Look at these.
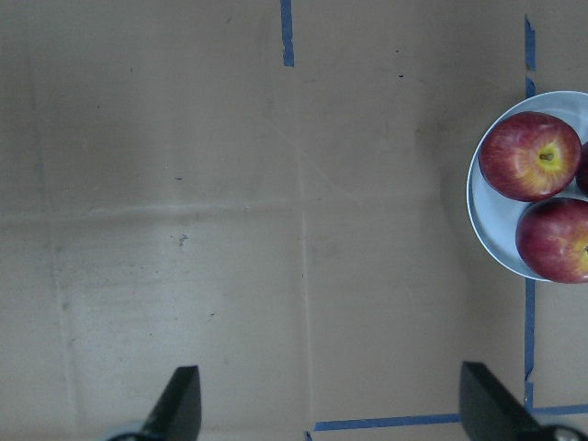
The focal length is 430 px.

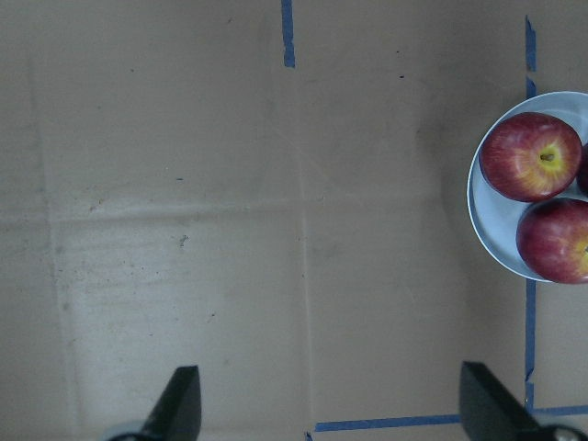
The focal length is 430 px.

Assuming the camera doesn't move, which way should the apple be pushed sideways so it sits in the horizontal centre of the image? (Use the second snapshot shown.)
left
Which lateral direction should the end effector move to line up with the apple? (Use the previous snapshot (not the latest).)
right
